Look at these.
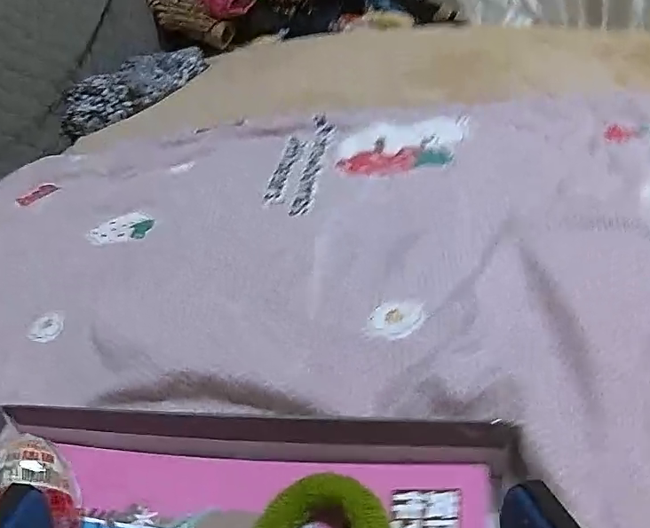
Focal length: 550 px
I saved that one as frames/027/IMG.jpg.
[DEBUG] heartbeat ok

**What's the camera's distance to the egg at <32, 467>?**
0.226 m.

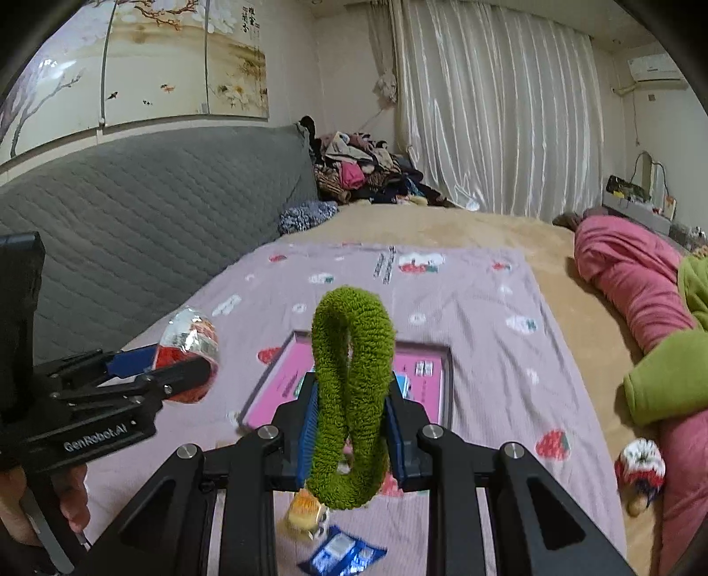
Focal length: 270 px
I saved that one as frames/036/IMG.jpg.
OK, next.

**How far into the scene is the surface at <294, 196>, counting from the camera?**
1.420 m.

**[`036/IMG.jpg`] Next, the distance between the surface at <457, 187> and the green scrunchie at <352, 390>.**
2.509 m.

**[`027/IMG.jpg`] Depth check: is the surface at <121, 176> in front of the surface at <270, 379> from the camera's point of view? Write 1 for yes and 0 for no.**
0

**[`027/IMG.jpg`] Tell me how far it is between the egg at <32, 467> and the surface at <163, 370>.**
0.113 m.

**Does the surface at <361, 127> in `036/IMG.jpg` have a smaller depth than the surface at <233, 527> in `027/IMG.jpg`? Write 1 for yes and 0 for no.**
0

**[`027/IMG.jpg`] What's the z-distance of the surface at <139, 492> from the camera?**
0.262 m.

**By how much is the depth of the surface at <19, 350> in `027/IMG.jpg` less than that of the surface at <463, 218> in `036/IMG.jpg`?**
0.877 m.

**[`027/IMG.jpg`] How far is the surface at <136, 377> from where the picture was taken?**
0.327 m.

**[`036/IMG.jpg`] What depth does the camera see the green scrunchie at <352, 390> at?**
0.096 m.

